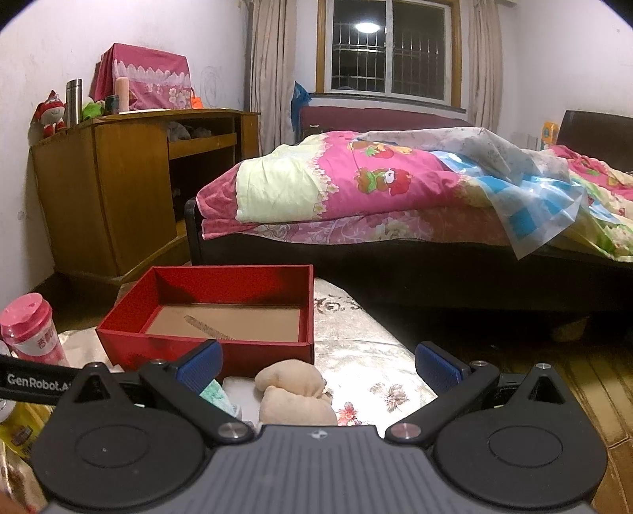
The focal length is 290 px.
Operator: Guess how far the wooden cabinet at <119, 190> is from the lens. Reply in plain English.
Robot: The wooden cabinet at <119, 190> is at a depth of 73.6cm.
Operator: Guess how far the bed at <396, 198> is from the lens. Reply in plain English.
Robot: The bed at <396, 198> is at a depth of 53.2cm.
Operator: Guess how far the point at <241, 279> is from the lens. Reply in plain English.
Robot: The point at <241, 279> is at a depth of 46.9cm.
